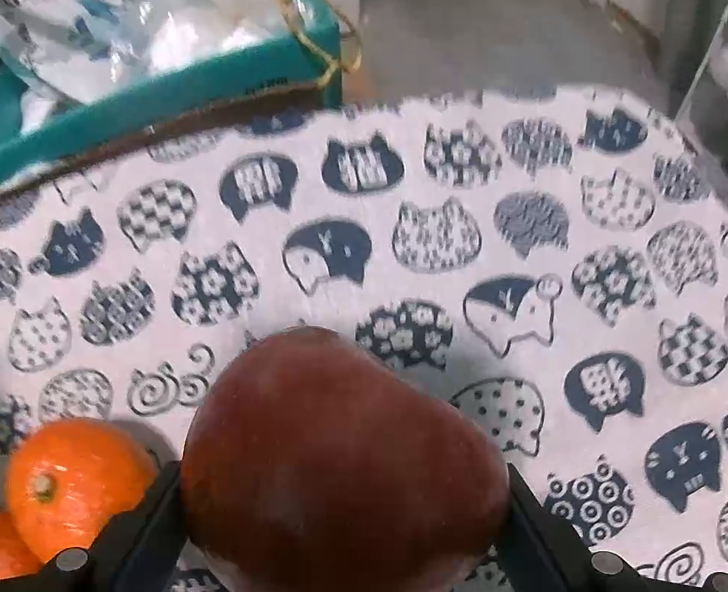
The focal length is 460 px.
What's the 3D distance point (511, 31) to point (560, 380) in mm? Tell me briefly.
Straight-line distance, point (511, 31) to point (560, 380): 1163 mm.
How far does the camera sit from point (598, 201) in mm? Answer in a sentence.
Along the camera's viewing axis, point (598, 201) is 212 mm out.
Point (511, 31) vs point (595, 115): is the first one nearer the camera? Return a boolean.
False
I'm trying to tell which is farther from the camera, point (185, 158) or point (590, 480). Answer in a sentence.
In terms of distance to the camera, between point (185, 158) and point (590, 480) the larger belongs to point (185, 158).
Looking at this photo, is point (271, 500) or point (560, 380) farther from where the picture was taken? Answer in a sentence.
For point (271, 500) versus point (560, 380), the deeper object is point (560, 380).
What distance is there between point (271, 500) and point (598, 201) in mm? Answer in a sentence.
From point (271, 500) to point (598, 201) it is 212 mm.
